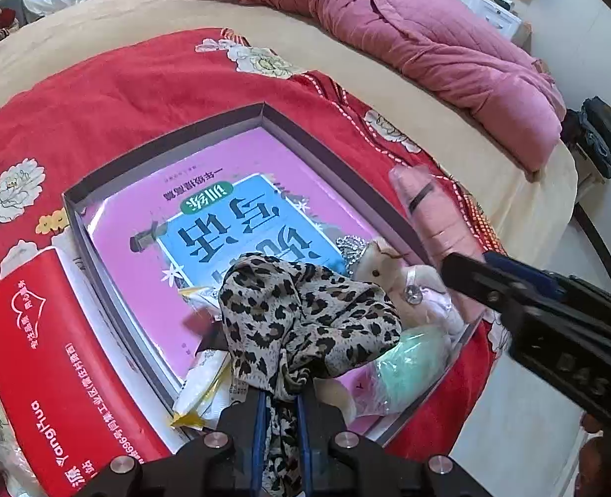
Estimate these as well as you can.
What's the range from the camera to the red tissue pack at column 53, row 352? The z-distance from the camera to the red tissue pack at column 53, row 352 is 9.7 cm.
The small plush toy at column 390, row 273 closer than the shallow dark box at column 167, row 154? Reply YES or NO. YES
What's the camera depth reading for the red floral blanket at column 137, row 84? From the viewpoint of this photo, the red floral blanket at column 137, row 84 is 33.4 cm away.
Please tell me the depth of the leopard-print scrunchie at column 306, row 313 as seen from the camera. In this image, the depth of the leopard-print scrunchie at column 306, row 313 is roughly 12.0 cm.
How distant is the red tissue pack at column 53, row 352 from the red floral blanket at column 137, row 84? The distance separating the red floral blanket at column 137, row 84 and the red tissue pack at column 53, row 352 is roughly 38.3 cm.
